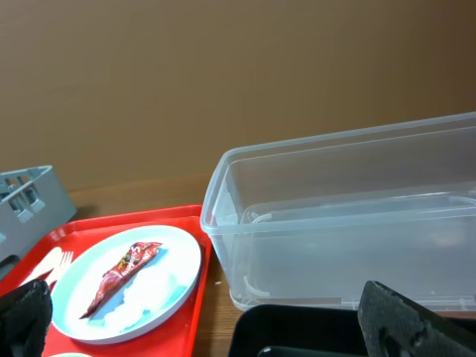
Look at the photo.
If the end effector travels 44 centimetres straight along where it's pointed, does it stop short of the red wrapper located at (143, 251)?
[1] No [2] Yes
[1]
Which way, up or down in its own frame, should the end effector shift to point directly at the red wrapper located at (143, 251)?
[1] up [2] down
[2]
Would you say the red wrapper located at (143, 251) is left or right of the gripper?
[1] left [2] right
[1]
